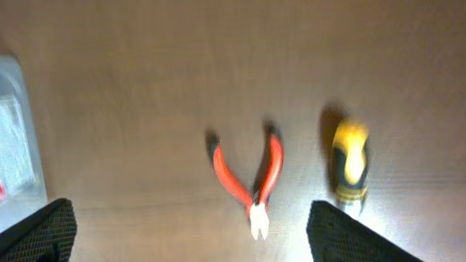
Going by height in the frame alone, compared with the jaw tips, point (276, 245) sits lower.
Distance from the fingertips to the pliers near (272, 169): 20 centimeters.
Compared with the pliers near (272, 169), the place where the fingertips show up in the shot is lower.
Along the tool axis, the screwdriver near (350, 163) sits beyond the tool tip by 14 centimeters.
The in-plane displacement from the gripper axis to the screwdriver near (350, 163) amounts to 14 centimeters right and 8 centimeters down.
